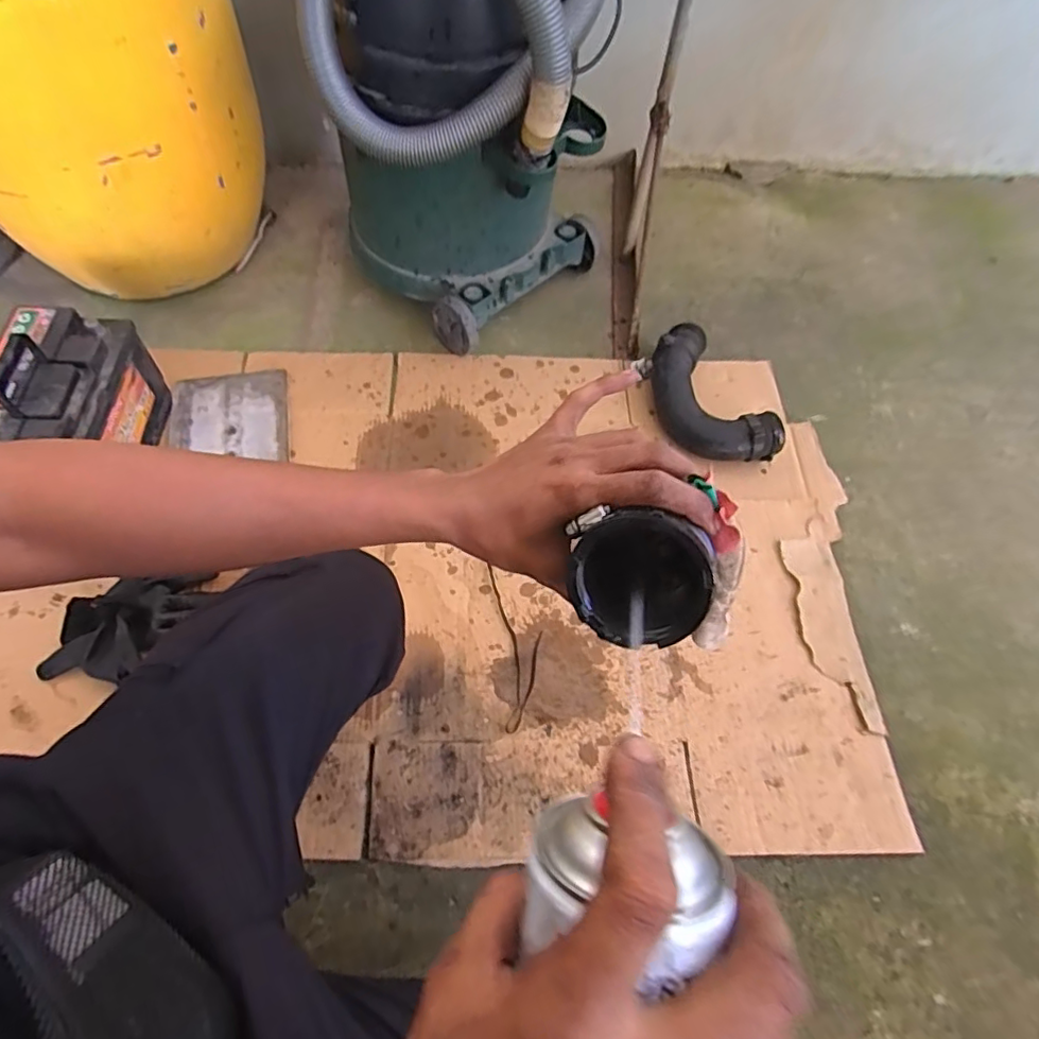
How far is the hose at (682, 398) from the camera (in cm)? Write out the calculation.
Opposite edges: (661, 335), (771, 460)
Physical size ≈ 27.0 cm
Size in pixels = √((771 − 661)² + (460 − 335)²) = 167 px
Focal length ≈ 600 px
Distance from the camera = focal length × physical size / size in pixels = 600 × 27.0 / 167 = 97.0 cm
